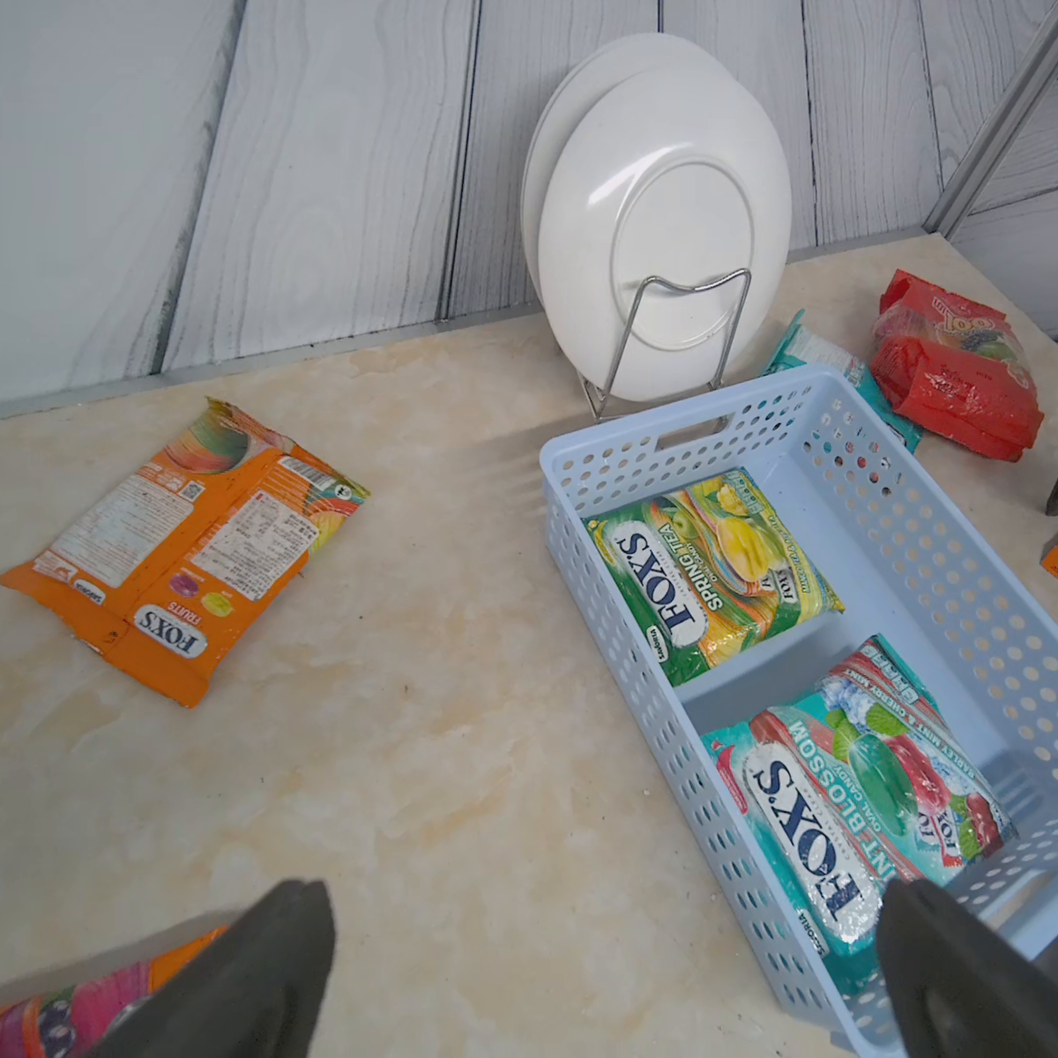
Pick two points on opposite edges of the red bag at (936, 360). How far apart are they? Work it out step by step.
True size ~ 14.6 cm
Edges: (874, 334), (1036, 402)
Size in the image = sqrt((1036 - 874)**2 + (402 - 334)**2) = 176 px
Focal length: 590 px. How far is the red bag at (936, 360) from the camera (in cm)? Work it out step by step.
Distance from the camera = focal length * true size / size in the image = 590 * 14.6 / 176 = 48.9 cm
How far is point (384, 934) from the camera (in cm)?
29.6
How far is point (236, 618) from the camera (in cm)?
34.2
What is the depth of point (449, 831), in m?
0.323
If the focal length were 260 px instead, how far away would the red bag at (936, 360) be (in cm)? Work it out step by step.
Distance from the camera = focal length * true size / size in the image = 260 * 14.6 / 176 = 21.6 cm
